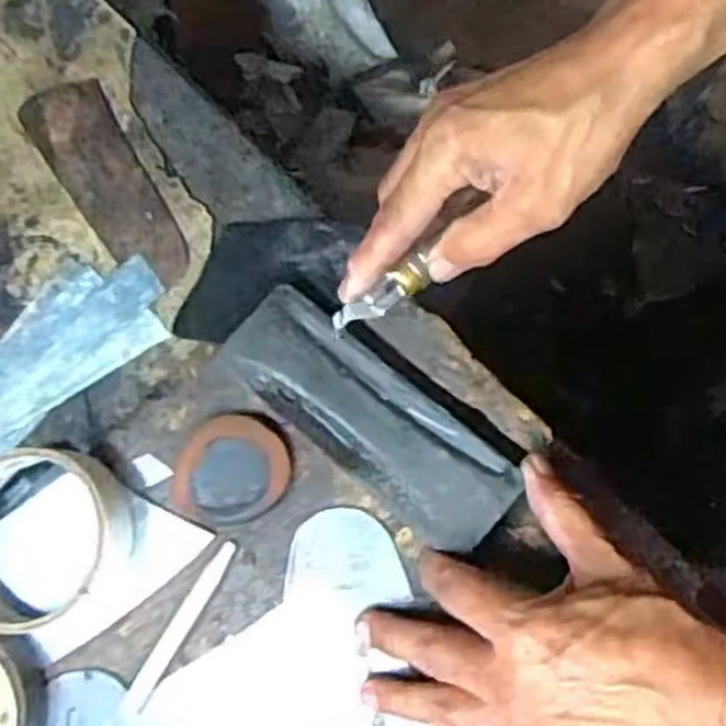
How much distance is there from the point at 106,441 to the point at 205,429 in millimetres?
57

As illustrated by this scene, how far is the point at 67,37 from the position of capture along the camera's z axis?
50.8cm

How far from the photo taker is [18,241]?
49.9 centimetres

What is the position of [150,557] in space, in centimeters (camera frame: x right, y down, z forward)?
(-10.0, 9.3, 43.0)

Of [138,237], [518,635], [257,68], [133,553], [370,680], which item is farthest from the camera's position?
[257,68]

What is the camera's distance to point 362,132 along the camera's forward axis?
78.1 centimetres

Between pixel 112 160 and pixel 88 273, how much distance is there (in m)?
0.06

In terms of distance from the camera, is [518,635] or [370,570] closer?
[518,635]

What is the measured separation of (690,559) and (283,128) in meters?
0.80

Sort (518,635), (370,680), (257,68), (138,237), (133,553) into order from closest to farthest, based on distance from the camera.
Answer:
1. (518,635)
2. (370,680)
3. (133,553)
4. (138,237)
5. (257,68)

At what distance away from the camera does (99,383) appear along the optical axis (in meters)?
0.47

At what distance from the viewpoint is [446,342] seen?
0.42 metres

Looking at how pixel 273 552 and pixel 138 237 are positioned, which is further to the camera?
pixel 138 237

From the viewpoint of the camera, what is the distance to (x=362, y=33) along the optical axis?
71.1 cm

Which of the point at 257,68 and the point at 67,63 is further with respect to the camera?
the point at 257,68

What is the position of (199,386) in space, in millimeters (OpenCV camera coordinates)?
(-79, 11, 438)

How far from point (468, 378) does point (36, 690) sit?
0.817 ft

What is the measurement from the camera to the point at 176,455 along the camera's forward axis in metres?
0.43

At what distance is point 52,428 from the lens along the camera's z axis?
18.78 inches

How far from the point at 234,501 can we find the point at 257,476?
15 mm

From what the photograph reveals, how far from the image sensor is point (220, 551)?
1.380 feet

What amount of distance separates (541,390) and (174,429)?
83.0 cm

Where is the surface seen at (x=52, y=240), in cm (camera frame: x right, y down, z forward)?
(-16.7, -6.7, 49.5)
